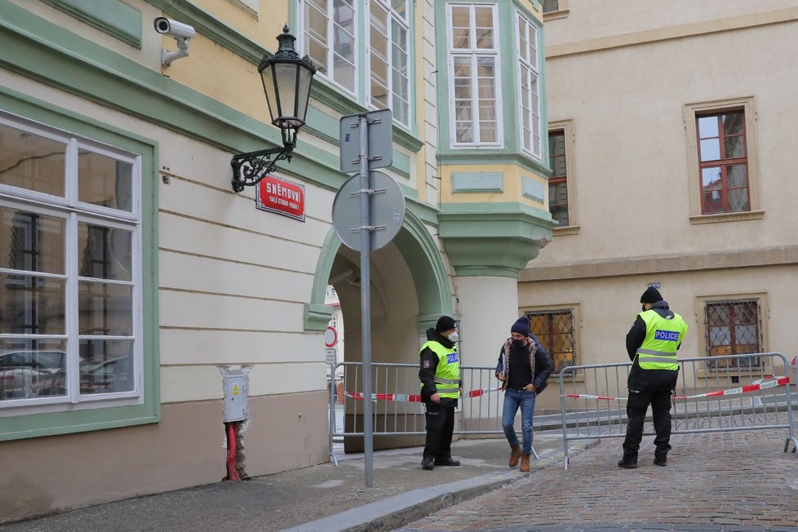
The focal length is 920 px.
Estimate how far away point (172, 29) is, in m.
7.012
